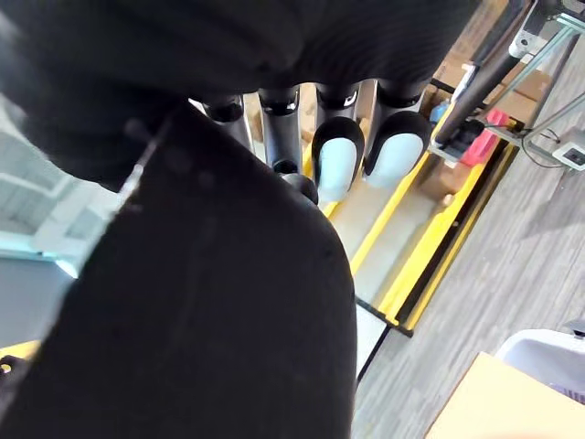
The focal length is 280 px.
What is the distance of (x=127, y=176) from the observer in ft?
0.216

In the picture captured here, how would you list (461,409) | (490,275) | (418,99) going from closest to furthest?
(418,99), (461,409), (490,275)

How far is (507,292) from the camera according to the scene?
1.227 m

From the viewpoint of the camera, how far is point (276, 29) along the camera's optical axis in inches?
1.82

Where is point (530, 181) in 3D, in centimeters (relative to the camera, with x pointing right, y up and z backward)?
(132.2, 27.1, -151.7)

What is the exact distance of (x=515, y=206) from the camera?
153.0cm

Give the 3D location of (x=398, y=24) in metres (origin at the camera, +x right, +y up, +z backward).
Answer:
(0.021, 0.039, -0.053)

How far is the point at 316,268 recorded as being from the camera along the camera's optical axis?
6.2 cm

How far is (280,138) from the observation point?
0.110m

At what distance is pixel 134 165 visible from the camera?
0.206 ft

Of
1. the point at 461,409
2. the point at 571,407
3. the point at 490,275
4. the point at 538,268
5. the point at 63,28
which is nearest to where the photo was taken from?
the point at 63,28

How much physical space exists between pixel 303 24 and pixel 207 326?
5.4 centimetres

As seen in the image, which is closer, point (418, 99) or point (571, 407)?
point (418, 99)

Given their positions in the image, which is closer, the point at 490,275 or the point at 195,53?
the point at 195,53

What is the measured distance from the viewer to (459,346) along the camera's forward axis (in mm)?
1354

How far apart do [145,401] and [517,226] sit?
181.6cm

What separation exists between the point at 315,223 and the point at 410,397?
1.835 m

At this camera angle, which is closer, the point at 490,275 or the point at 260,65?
the point at 260,65

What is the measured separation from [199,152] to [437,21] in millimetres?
53

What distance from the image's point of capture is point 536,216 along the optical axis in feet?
4.311

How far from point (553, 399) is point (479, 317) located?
51.11 inches

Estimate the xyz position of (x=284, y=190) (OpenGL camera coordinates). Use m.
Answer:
(0.000, 0.009, -0.064)

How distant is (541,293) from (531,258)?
0.709ft
